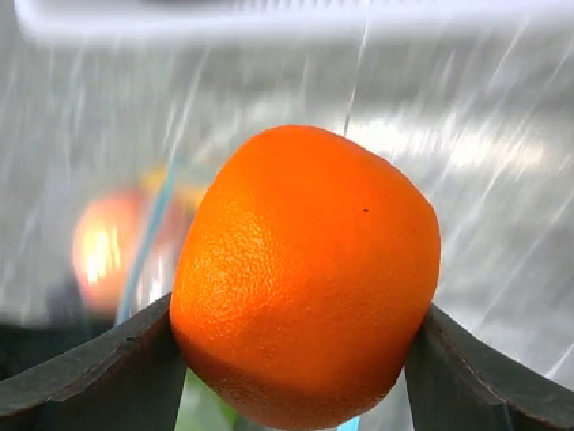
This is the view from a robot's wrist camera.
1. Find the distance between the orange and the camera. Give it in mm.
112 millimeters or so.
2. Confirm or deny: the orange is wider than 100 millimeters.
no
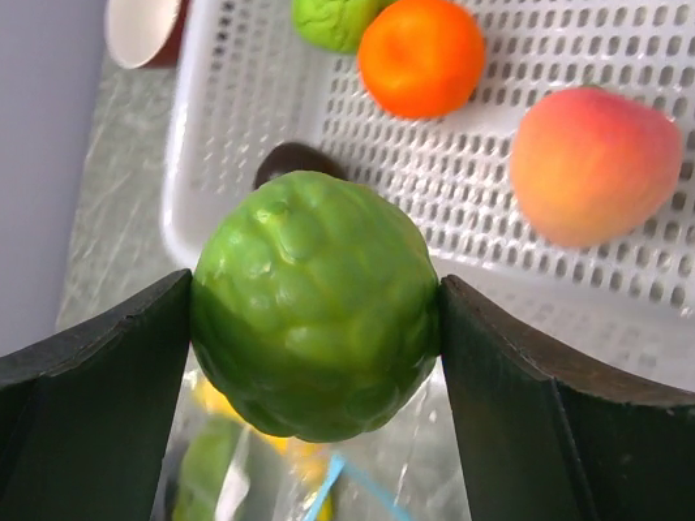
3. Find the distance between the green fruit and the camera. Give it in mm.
118 millimeters or so.
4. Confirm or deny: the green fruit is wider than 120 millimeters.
no
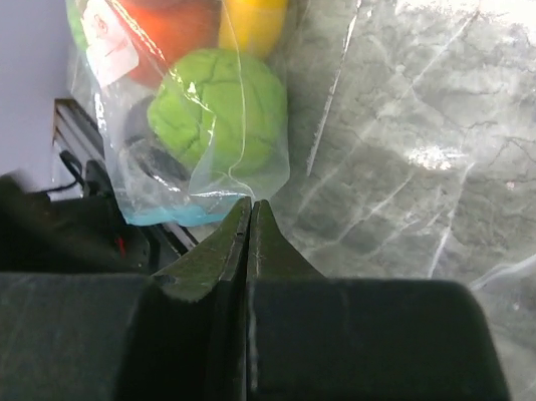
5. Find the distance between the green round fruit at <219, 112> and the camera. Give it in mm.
187 millimeters or so.
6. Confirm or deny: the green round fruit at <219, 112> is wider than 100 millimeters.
no
